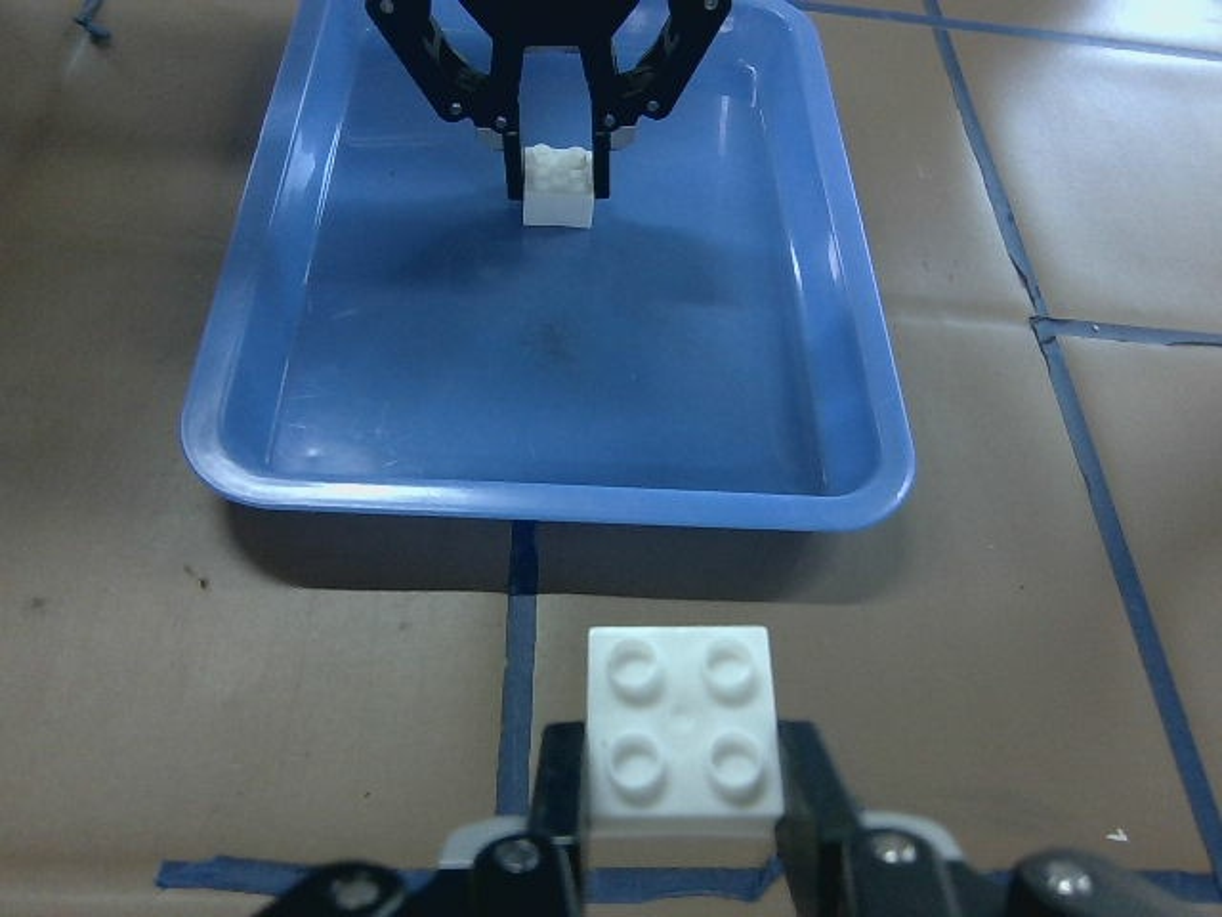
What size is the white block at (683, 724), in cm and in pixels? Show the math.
Actual size ≈ 3.4 cm
Opposite edges: (683, 627), (683, 835)
Size in the image = 835 - 627 = 208 px
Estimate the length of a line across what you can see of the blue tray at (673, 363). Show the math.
Actual size ≈ 25.9 cm
Opposite edges: (232, 245), (869, 268)
Size in the image = sqrt((869 - 232)^2 + (268 - 245)^2) = 637 px
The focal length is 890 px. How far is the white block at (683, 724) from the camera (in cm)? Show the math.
Distance = focal length * actual size / size in the image = 890 * 3.4 / 208 = 14.5 cm
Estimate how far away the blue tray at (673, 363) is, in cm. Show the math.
Distance = focal length * actual size / size in the image = 890 * 25.9 / 637 = 36.2 cm
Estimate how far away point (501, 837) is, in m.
0.119
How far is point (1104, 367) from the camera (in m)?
0.414
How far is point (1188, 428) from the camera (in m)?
0.401
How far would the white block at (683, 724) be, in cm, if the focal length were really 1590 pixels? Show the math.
Distance = focal length * actual size / size in the image = 1590 * 3.4 / 208 = 26.0 cm
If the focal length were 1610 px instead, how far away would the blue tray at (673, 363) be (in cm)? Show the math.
Distance = focal length * actual size / size in the image = 1610 * 25.9 / 637 = 65.5 cm
